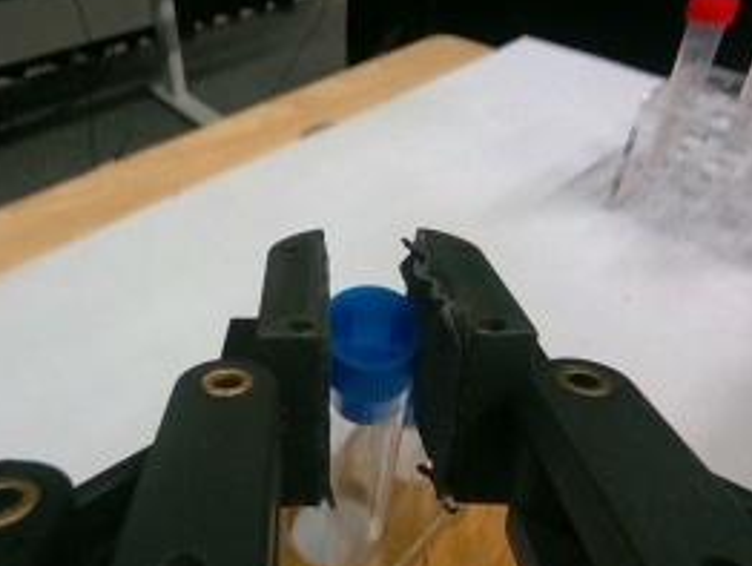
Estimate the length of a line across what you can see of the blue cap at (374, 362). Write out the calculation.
True span ≈ 2.1 cm
Opposite edges: (374, 288), (374, 420)
Span in pixels = 420 − 288 = 132 px
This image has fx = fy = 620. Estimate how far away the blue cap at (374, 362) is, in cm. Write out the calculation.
Distance from the camera = focal length × true span ÷ span in pixels = 620 × 2.1 ÷ 132 = 9.9 cm
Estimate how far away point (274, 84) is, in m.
1.970
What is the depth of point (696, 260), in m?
0.347
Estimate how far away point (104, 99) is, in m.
1.906
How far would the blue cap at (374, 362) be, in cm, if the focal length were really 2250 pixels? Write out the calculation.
Distance from the camera = focal length × true span ÷ span in pixels = 2250 × 2.1 ÷ 132 = 35.8 cm
